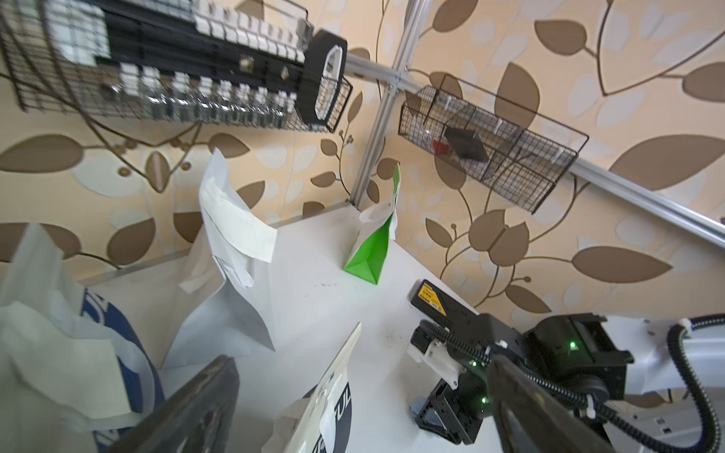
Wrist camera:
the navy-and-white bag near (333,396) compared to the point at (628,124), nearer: The navy-and-white bag near (333,396).
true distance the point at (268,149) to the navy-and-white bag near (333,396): 50.5 cm.
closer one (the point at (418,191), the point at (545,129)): The point at (545,129).
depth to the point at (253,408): 37.5 cm.
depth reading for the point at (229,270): 29.9 cm.
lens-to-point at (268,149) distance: 58.7 cm.
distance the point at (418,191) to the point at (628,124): 47.9 cm.
